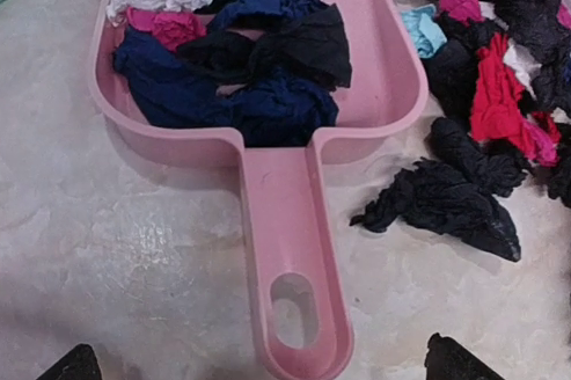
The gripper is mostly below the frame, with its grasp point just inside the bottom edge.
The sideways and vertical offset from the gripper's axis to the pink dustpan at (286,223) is 8 mm right and 13 mm up.
